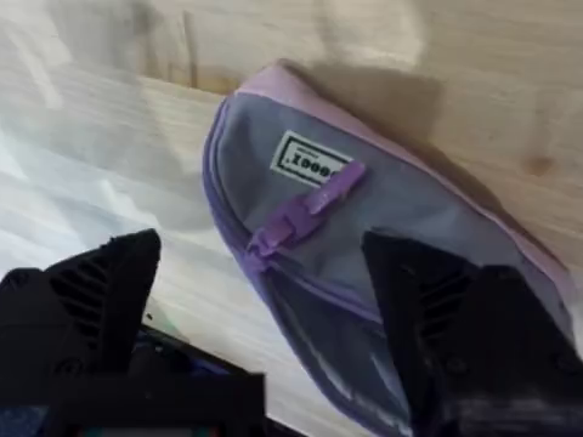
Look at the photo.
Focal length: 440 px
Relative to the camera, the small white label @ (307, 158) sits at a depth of 21.1 centimetres.
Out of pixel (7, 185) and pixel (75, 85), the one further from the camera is pixel (7, 185).
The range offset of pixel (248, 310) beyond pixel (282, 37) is 15.1 centimetres.
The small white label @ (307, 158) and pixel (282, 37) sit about 7.6 centimetres from each other.
